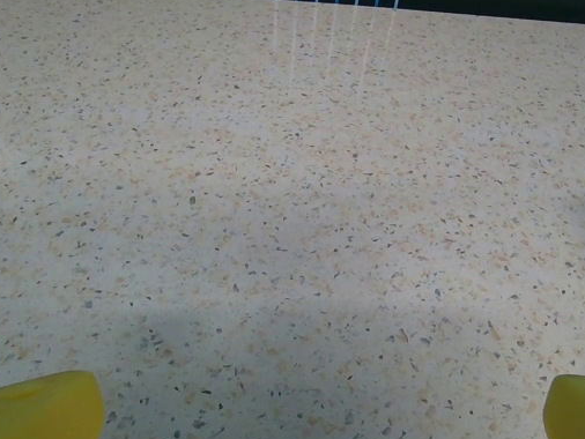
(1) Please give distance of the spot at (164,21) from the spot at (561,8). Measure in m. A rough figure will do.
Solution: Around 0.36m.
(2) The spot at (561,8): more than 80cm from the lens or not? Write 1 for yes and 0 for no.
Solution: 0
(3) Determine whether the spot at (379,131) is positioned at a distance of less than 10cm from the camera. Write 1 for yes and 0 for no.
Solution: 0
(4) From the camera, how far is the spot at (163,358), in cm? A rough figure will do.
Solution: Maybe 17cm.
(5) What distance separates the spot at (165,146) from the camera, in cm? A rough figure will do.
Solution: The depth is 26cm.
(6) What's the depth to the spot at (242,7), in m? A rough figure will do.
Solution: That's 0.38m.
